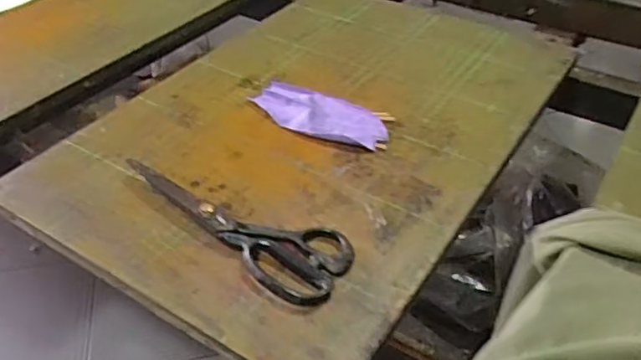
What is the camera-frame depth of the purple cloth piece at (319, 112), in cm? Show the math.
Opposite edges: (249, 99), (389, 138)
Real size across the view ~ 15.9 cm
Size in the image = sqrt((389 - 249)**2 + (138 - 99)**2) = 145 px
Focal length ~ 600 px
Distance from the camera = focal length * real size / size in the image = 600 * 15.9 / 145 = 65.8 cm
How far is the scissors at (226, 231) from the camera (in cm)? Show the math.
Opposite edges: (133, 169), (353, 247)
Real size across the view ~ 20.3 cm
Size in the image = sqrt((353 - 133)**2 + (247 - 169)**2) = 233 px
Distance from the camera = focal length * real size / size in the image = 600 * 20.3 / 233 = 52.3 cm
